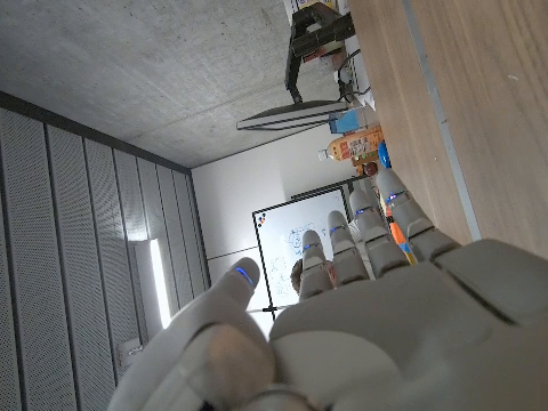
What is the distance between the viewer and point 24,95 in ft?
4.480

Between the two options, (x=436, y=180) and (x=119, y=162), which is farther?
(x=119, y=162)

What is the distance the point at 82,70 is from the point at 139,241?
3.101ft

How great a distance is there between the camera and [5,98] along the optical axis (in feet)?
4.346

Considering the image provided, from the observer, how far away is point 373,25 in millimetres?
400

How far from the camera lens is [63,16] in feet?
3.432

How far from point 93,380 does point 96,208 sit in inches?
32.82

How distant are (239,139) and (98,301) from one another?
142.4 centimetres

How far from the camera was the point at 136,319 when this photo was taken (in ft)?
5.265

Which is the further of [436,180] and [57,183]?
[57,183]

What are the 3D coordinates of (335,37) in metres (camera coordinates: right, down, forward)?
(0.153, -0.380, 0.629)

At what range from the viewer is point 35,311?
3.900ft

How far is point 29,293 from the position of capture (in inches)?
46.75

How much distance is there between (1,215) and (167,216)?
0.966 m

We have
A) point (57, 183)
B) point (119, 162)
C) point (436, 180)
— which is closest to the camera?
point (436, 180)

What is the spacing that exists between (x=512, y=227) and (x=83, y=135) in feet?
6.570

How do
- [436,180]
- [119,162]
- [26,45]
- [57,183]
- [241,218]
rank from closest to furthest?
[436,180], [26,45], [57,183], [119,162], [241,218]

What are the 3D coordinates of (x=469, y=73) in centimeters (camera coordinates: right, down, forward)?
(14.9, -9.2, 18.3)

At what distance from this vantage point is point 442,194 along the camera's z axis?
280 millimetres

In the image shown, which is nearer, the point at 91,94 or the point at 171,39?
the point at 171,39

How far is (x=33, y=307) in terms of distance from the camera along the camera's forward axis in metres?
1.186

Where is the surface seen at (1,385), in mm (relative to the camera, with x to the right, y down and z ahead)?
(-1012, 623, 1032)

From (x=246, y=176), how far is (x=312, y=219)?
81.9 centimetres
